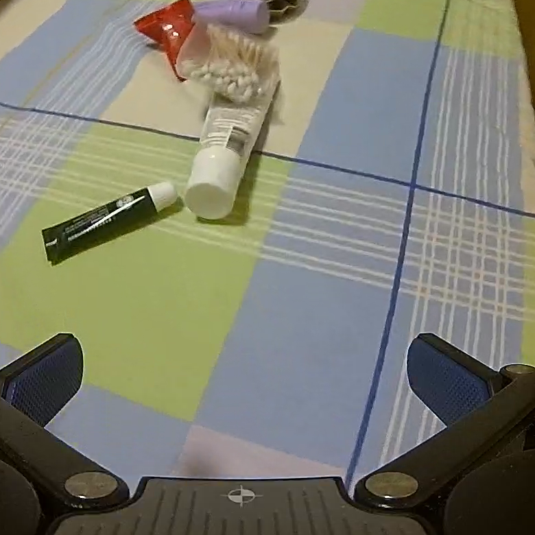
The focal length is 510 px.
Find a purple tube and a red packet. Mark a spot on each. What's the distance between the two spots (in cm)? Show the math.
Purple tube: at (243, 14), depth ~ 39.1 cm
Red packet: at (167, 26), depth ~ 38.1 cm
Difference in the image plane ~ 6.1 cm
Depth difference = 39.1 - 38.1 = 1.0 cm
Straight-line distance = sqrt(difference in the image plane**2 + depth difference**2) = sqrt(6.1**2 + 1.0**2) = 6.2 cm
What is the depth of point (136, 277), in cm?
27.2
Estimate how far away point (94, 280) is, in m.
0.27
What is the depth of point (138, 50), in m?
0.41
